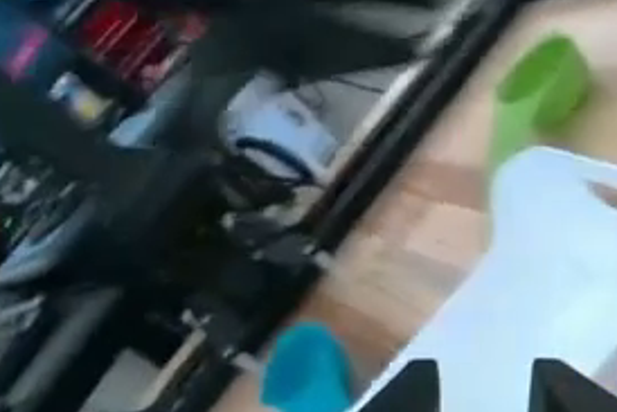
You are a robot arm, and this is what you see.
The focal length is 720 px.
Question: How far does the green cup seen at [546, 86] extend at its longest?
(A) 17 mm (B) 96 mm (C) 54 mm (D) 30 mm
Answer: B

